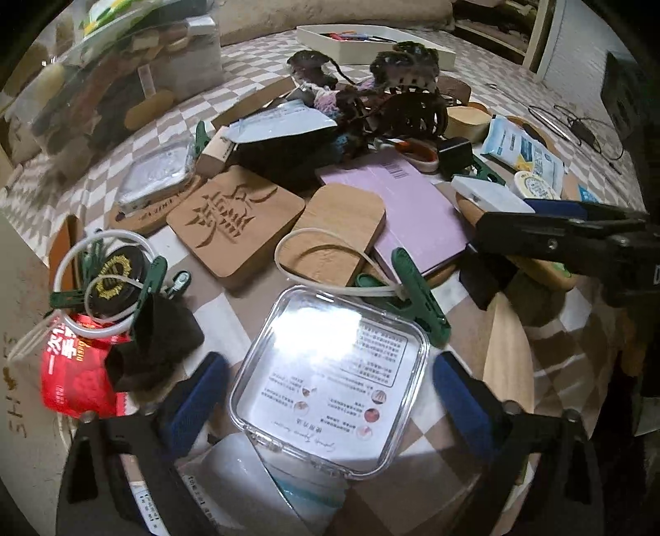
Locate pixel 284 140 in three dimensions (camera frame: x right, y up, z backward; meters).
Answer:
(-0.028, 0.092, -0.144)

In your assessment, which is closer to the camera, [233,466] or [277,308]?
[233,466]

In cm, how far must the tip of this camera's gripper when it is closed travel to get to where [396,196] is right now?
9.6

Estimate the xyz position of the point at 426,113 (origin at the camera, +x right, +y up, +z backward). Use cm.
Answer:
(7.8, 13.4, -15.6)

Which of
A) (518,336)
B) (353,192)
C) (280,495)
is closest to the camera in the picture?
(280,495)

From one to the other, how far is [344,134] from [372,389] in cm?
14.7

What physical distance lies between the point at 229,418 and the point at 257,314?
2.09 inches

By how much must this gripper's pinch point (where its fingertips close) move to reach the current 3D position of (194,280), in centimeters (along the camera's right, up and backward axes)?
(-7.6, 3.6, -0.2)

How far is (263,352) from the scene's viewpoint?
0.369 feet

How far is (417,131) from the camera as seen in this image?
0.17 m

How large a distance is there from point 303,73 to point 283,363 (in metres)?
0.22

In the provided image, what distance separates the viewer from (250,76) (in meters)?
0.29

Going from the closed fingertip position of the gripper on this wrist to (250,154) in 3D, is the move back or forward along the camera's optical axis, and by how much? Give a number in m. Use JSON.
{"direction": "forward", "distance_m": 0.022}

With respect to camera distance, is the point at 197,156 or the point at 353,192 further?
the point at 197,156

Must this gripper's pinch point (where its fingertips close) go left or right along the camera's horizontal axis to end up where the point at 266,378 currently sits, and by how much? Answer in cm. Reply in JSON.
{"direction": "left", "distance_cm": 2.7}

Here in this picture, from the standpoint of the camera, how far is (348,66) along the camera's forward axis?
0.31 m

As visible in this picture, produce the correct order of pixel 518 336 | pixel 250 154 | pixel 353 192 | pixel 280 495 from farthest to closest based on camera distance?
pixel 250 154
pixel 353 192
pixel 518 336
pixel 280 495

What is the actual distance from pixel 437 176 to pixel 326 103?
99mm

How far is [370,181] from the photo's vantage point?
0.482 ft

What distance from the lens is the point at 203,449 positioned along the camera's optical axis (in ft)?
0.29

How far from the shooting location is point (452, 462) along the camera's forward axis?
0.08m

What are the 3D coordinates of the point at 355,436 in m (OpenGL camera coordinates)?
(0.012, -0.065, -0.093)

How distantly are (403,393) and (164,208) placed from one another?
0.19 metres

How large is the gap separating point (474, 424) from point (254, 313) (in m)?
0.11

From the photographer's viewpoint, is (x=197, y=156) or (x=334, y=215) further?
(x=197, y=156)

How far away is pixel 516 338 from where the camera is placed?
9.5 cm

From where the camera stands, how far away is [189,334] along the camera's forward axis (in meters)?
0.11
